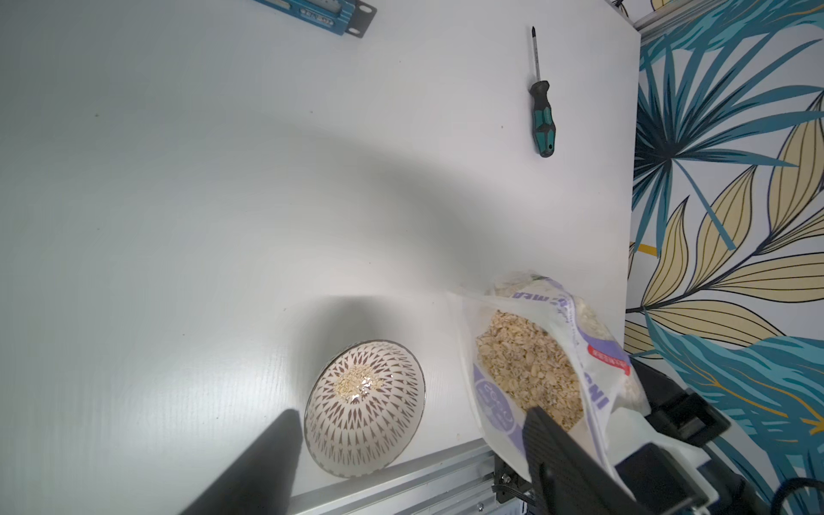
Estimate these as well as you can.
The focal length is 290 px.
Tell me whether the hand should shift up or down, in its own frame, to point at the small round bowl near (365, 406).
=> down
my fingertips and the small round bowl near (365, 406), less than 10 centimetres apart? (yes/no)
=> no
